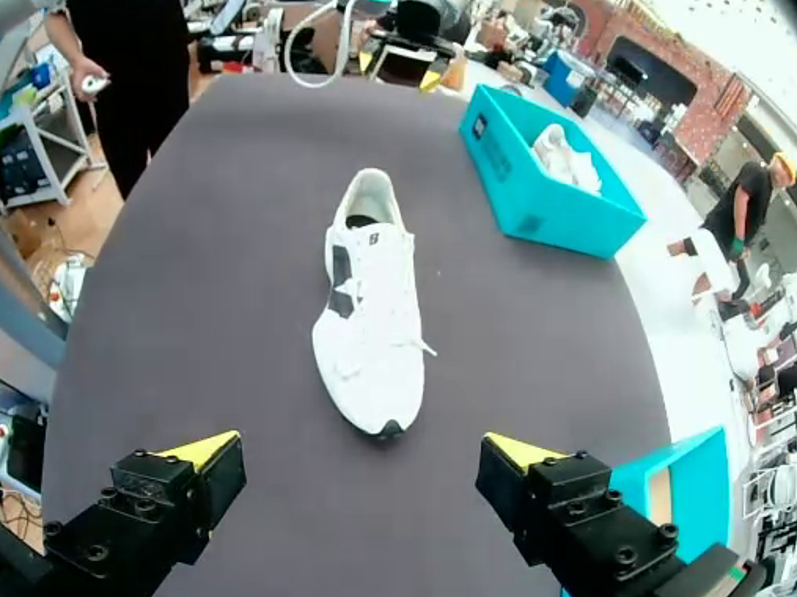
<question>Is the sneaker a place that the shoebox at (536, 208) reaches by moving closer to the camera or farther from the camera?</question>
<answer>closer</answer>
<question>To be horizontally centred in the wrist-camera photo, does the shoebox need to move right or left?</question>
<answer>left</answer>
<question>In terms of the image's left and right, which way does the sneaker go to reach the shoebox?</question>
<answer>right</answer>
<question>To drag the sneaker across to the shoebox, does it go up or down in the image?</question>
<answer>up</answer>
<question>I'm curious, is the sneaker narrower than 70 mm? (Y/N)</question>
<answer>N</answer>
